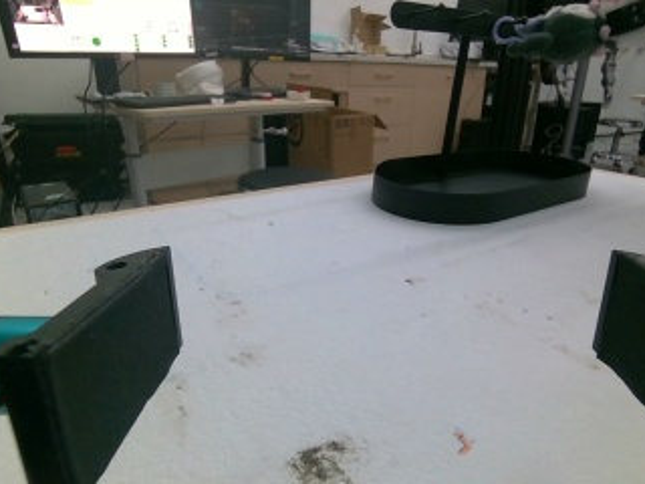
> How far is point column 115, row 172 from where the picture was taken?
It's about 2.49 metres away.
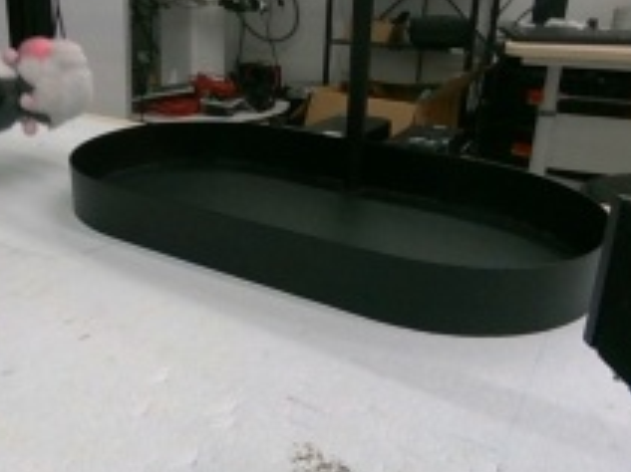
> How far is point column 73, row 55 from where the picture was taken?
It's about 0.40 metres away.
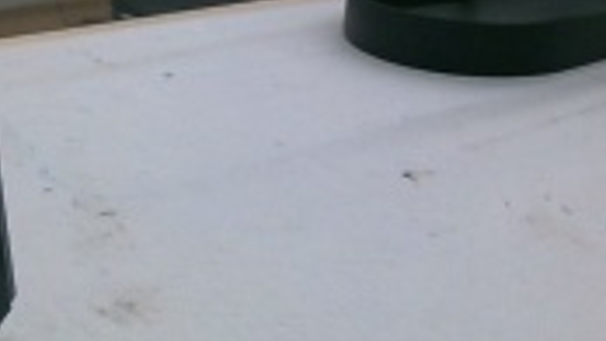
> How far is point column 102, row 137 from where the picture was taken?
It's about 0.32 metres away.
